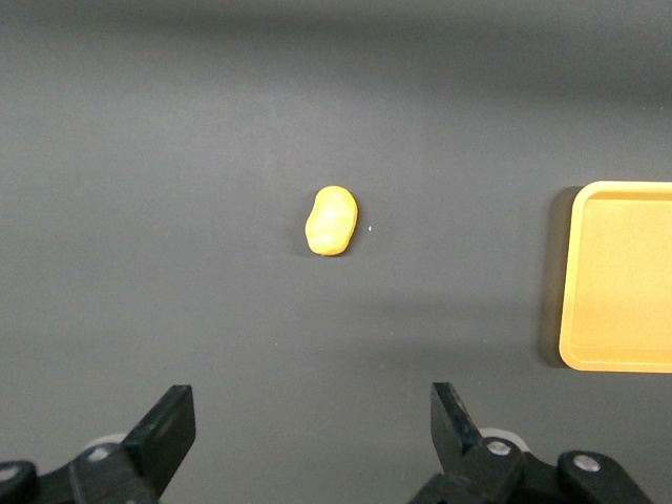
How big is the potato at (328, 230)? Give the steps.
True size ≈ 9.4 cm
Opposite edges: (319, 254), (344, 188)
Apparent size = √((344 - 319)² + (254 - 188)²) = 71 px
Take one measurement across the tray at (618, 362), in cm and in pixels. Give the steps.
True size ≈ 25.7 cm
Opposite edges: (615, 182), (615, 370)
Apparent size = 370 - 182 = 188 px
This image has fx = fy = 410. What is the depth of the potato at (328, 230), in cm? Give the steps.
Distance = focal length × true size / apparent size = 410 × 9.4 / 71 = 54.3 cm
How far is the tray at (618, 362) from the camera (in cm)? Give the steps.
Distance = focal length × true size / apparent size = 410 × 25.7 / 188 = 56.0 cm
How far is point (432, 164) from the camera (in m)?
0.564
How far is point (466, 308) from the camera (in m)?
0.587
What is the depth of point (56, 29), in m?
0.555
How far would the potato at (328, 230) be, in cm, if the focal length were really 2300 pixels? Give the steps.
Distance = focal length × true size / apparent size = 2300 × 9.4 / 71 = 304.5 cm
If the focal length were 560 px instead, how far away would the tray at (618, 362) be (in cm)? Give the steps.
Distance = focal length × true size / apparent size = 560 × 25.7 / 188 = 76.6 cm
